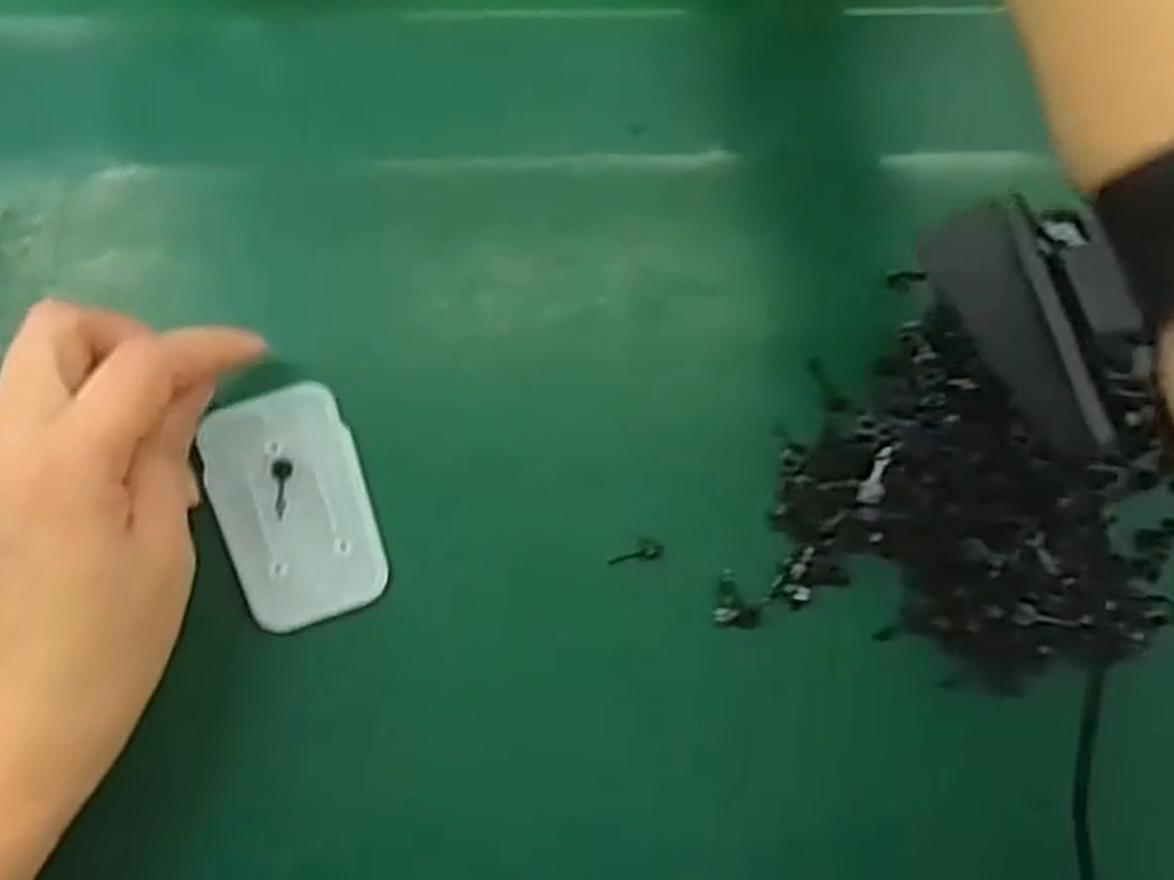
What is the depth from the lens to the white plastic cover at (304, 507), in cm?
32.0
